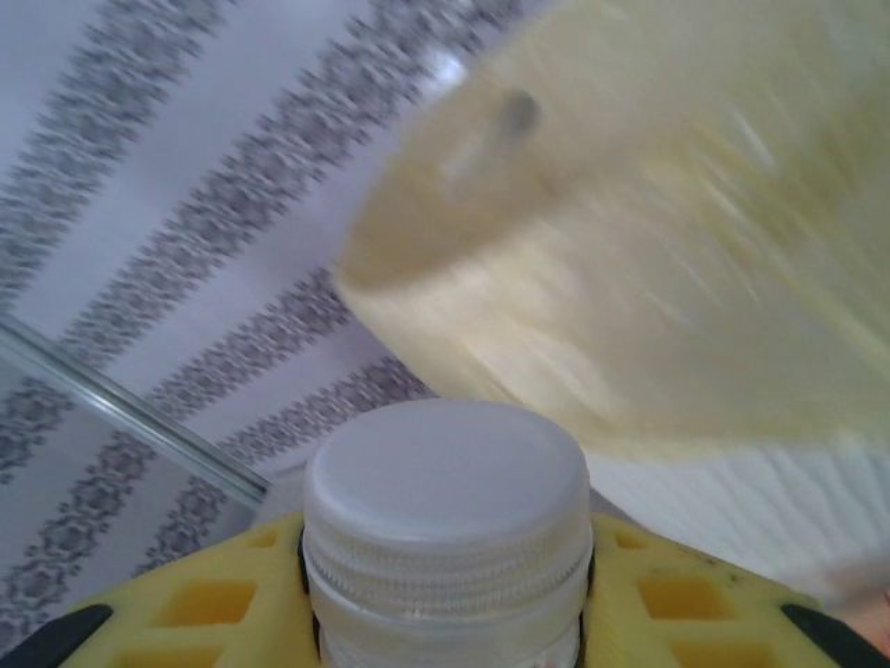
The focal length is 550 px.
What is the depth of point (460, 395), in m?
0.21
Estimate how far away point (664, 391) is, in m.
0.16
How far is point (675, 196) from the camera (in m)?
0.13
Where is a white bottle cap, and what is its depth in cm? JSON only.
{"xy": [449, 536], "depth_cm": 6.6}
